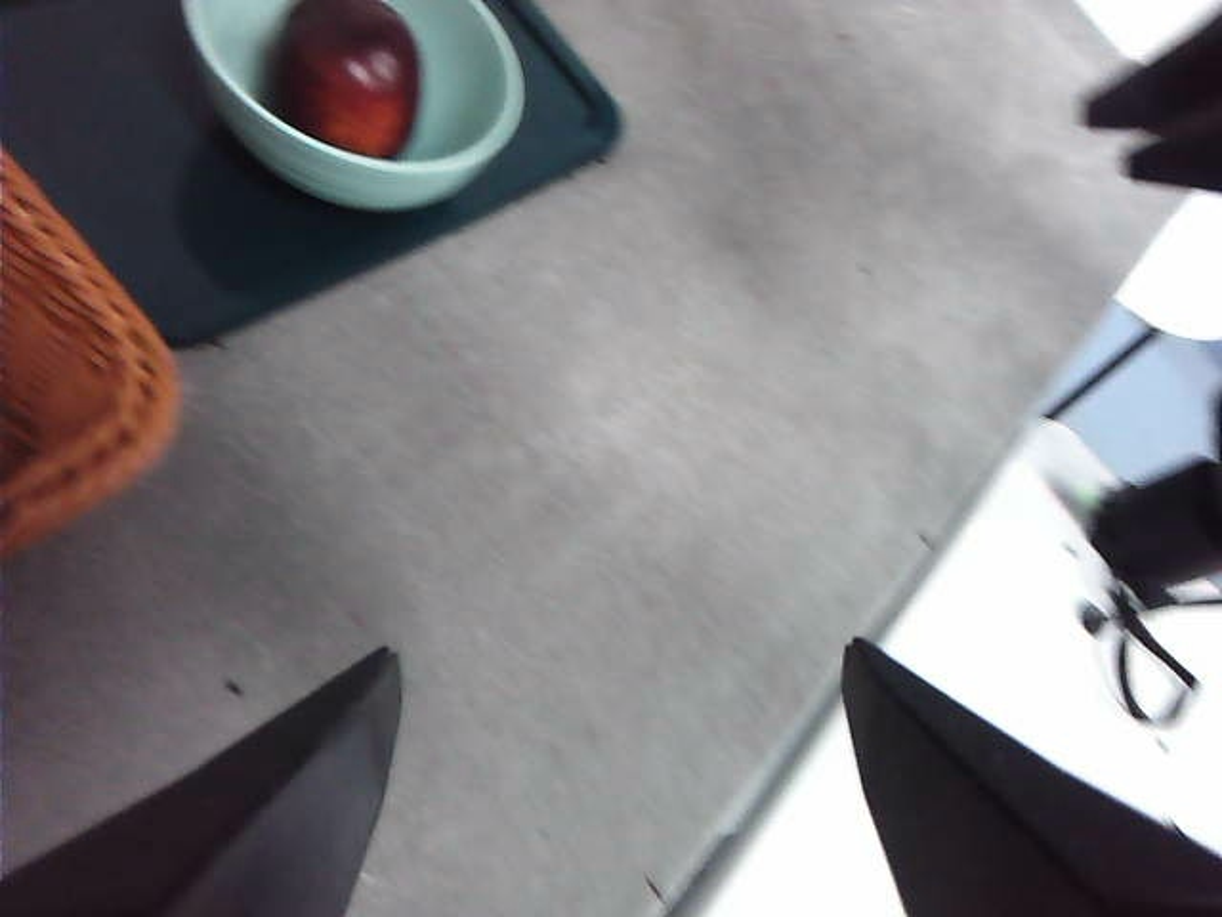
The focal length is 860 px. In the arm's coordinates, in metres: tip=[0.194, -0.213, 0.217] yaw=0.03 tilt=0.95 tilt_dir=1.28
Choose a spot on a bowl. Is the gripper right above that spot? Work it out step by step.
Bowl: at (468, 115)
Going straight down, the gripper lands at: (387, 835)
Error right in the picture ≈ -0.011 m, after correcting for the viewing angle (in raw pixels, the point is right of the landing spot)
Error up in the picture ≈ 0.274 m
Picture right, in the arm's axes = (cos(yaw), sin(yaw)) = (cos(0.03), sin(0.03)) = (1.000, 0.030)
Picture up, in the arm's axes = (-sin(yaw), cos(yaw)) = (-0.030, 1.000)
Move = error right * picture right + error up * picture up = -0.011 * (1.000, 0.030) + 0.274 * (-0.030, 1.000) = (-0.019, 0.274) m
Target = tip + move = (0.194, -0.213) + (-0.019, 0.274) = (0.175, 0.061) m
Distance to move = sqrt((-0.019)^2 + 0.274^2) = 0.275 m
Lined up (within 0.02 m)? 0.275 >= 0.02, so no
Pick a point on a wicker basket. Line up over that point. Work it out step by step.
Wicker basket: at (86, 367)
Going straight down, the gripper lands at: (387, 835)
Error right in the picture ≈ -0.110 m
Error up in the picture ≈ 0.110 m
Picture right, in the arm's axes = (cos(yaw), sin(yaw)) = (cos(0.03), sin(0.03)) = (1.000, 0.030)
Picture up, in the arm's axes = (-sin(yaw), cos(yaw)) = (-0.030, 1.000)
Move = error right * picture right + error up * picture up = -0.110 * (1.000, 0.030) + 0.110 * (-0.030, 1.000) = (-0.113, 0.107) m
Target = tip + move = (0.194, -0.213) + (-0.113, 0.107) = (0.081, -0.106) m
Distance to move = sqrt((-0.113)^2 + 0.107^2) = 0.156 m
Lined up already (within 0.02 m)? 0.156 >= 0.02, so no
